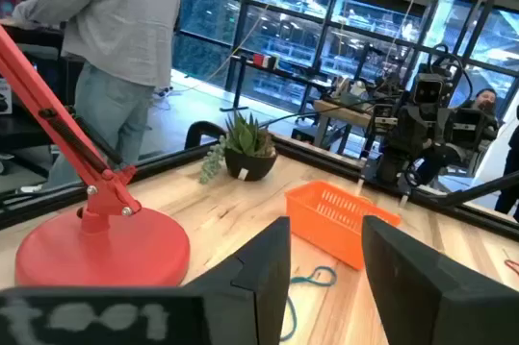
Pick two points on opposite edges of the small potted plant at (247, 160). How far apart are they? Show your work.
Physical size ≈ 10.5 cm
Opposite edges: (218, 144), (267, 172)
Size in the image = √((267 − 218)² + (172 − 144)²) = 56 px
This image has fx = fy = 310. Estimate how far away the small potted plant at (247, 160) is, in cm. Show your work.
Depth = focal length × physical size ÷ size in the image = 310 × 10.5 ÷ 56 = 58.1 cm
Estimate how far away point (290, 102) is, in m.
4.717
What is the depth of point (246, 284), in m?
0.061
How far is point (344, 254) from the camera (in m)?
0.426
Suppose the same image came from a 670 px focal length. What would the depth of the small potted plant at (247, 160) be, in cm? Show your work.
Depth = focal length × physical size ÷ size in the image = 670 × 10.5 ÷ 56 = 125.6 cm
